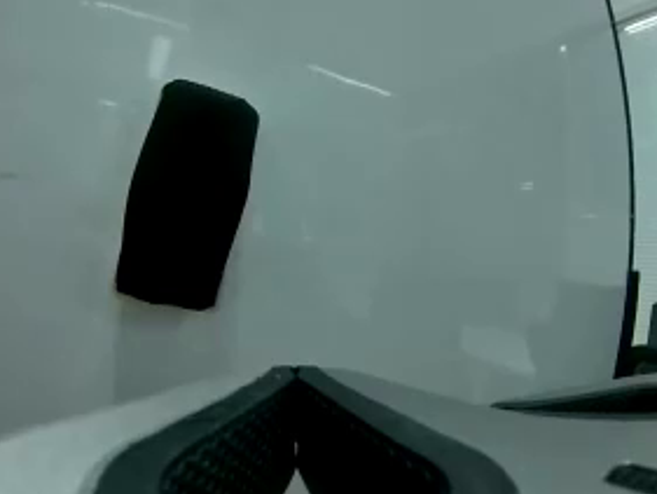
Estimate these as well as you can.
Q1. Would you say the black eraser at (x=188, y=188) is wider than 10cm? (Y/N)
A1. N

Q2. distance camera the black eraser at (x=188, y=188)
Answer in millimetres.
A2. 175mm

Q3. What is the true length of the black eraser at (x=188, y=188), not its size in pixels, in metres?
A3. 0.115m

